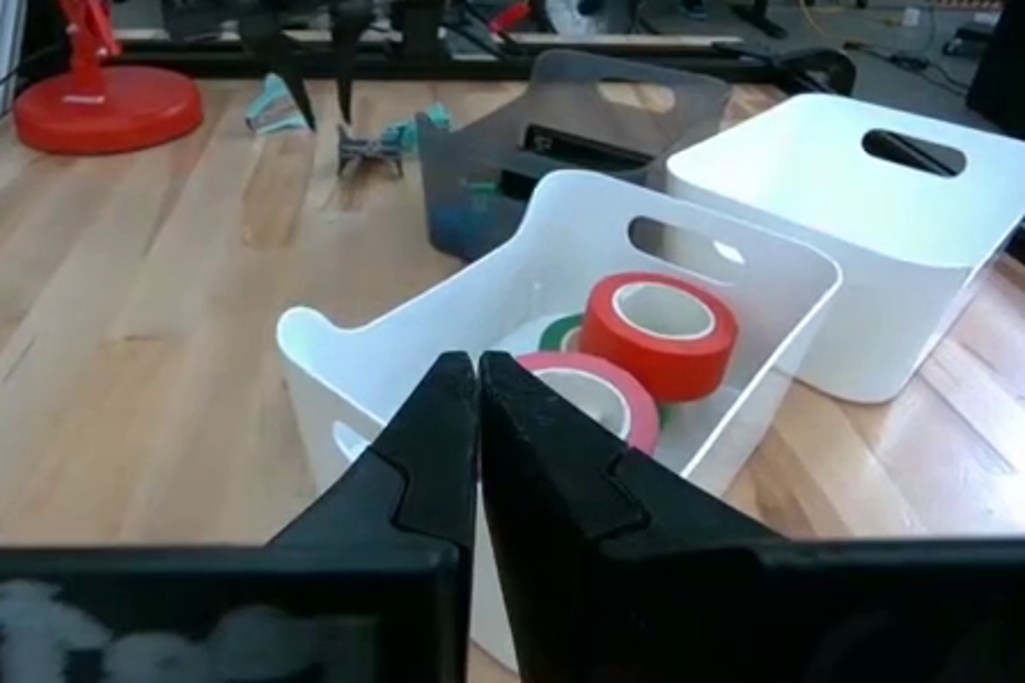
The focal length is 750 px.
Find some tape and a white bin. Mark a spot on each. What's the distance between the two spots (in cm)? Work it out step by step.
Tape: at (661, 326), depth: about 30.8 cm
White bin: at (911, 225), depth: about 44.8 cm
Offset across the image: about 20.4 cm
Depth offset = 44.8 - 30.8 = 14.0 cm
Straight-line distance = sqrt(offset across the image^2 + depth offset^2) = sqrt(20.4^2 + 14.0^2) = 24.7 cm
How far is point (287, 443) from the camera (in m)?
0.32
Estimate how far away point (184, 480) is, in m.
0.30
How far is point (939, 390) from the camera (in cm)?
35.7
